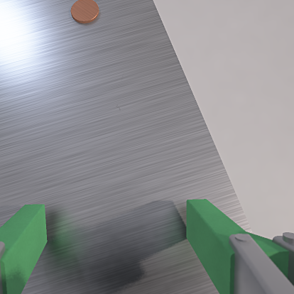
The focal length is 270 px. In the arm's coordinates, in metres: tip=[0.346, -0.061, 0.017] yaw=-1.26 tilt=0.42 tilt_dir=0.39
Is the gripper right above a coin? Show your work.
Coin: at (84, 10)
Spot straight below the gripper: (116, 221)
Error right in the picture ≈ -0.017 m
Error up in the picture ≈ 0.136 m
Picture right, in the arm's axes = (cos(yaw), sin(yaw)) = (cos(-1.26), sin(-1.26)) = (0.306, -0.952)
Picture up, in the arm's axes = (-sin(yaw), cos(yaw)) = (0.952, 0.306)
Move = error right × picture right + error up × picture up = -0.017 × (0.306, -0.952) + 0.136 × (0.952, 0.306) = (0.124, 0.058) m
Goal = tip + move = (0.346, -0.061) + (0.124, 0.058) = (0.470, -0.003) m
Distance to move = √(0.124² + 0.058²) = 0.137 m
Lined up (within 0.02 m)? 0.137 ≥ 0.02, so no
